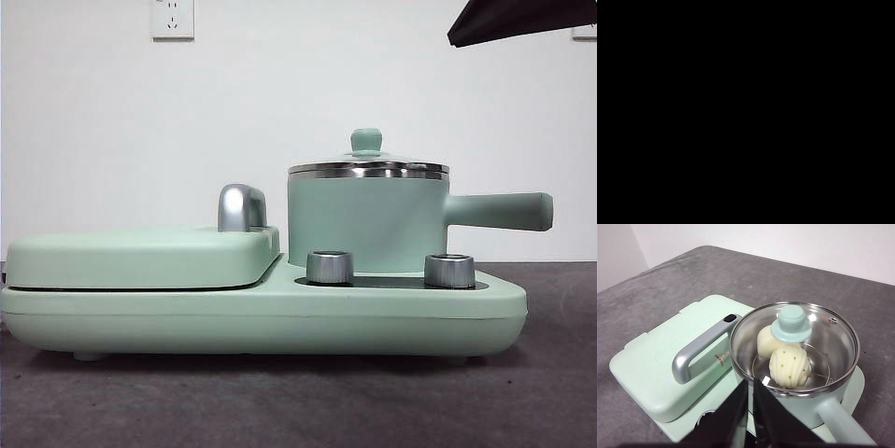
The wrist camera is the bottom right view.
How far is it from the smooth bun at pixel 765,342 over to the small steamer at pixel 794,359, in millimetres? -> 53 mm
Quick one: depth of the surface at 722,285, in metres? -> 0.685 m
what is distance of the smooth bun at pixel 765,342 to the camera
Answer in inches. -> 11.8 in
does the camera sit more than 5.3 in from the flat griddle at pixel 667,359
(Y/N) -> Y
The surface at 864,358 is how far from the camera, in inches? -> 16.3 in
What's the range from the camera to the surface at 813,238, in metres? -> 0.661 m
